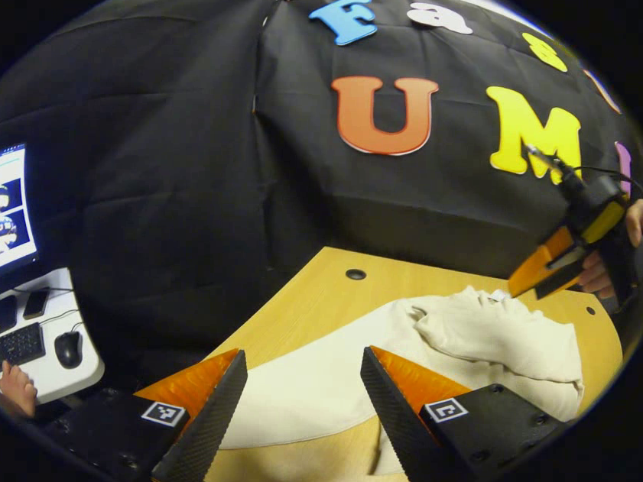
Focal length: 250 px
1. At what distance from the camera does the spot at column 420, row 382 appear? Tell me briefly.
Roughly 94 millimetres.
2. Let me know the depth of the spot at column 157, row 208. Tell me briefly.
That's 622 millimetres.
3. distance camera the spot at column 401, row 380
Tell me briefly.
I'd say 100 millimetres.
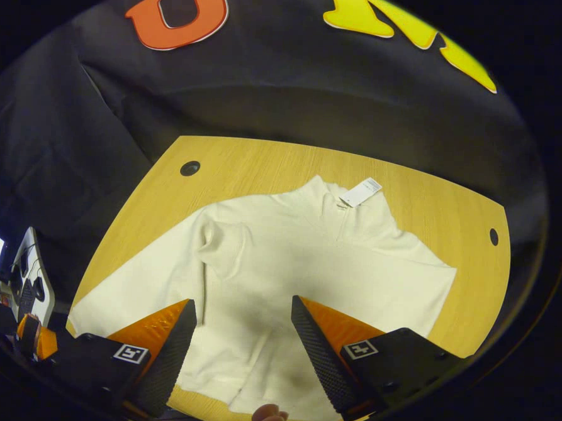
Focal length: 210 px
4. At what distance from the camera does the spot at column 199, row 164 appear? Tell me briefly.
Roughly 494 millimetres.
5. Let me know the depth of the spot at column 401, row 136. Tell me briefly.
That's 370 millimetres.
6. distance camera the spot at column 143, row 291
Tell me briefly.
I'd say 290 millimetres.
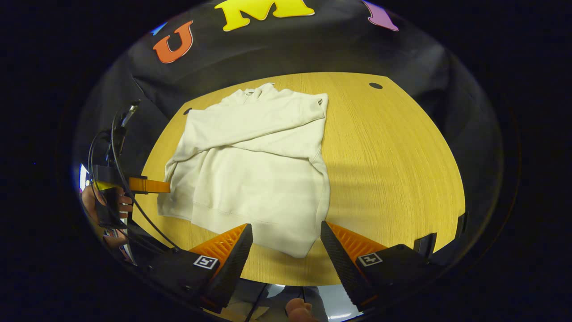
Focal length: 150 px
7. At what distance from the camera does the spot at column 300, row 133 appear? Tell me briefly.
Roughly 295 millimetres.
8. Let me know the depth of the spot at column 384, row 237. Tell me briefly.
That's 164 millimetres.
9. distance camera the spot at column 328, row 246
Tell me briefly.
I'd say 113 millimetres.
